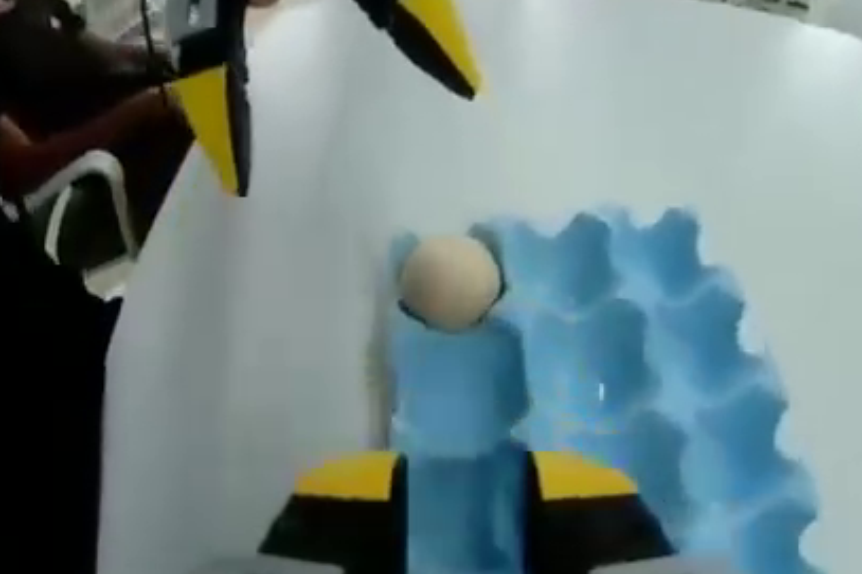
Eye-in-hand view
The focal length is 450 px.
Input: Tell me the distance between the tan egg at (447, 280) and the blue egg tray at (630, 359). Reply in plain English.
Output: The distance is about 0.074 m.
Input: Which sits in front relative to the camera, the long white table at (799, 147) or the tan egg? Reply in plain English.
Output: The tan egg, it seems.
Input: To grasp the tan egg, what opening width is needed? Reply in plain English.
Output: About 0.042 m across.
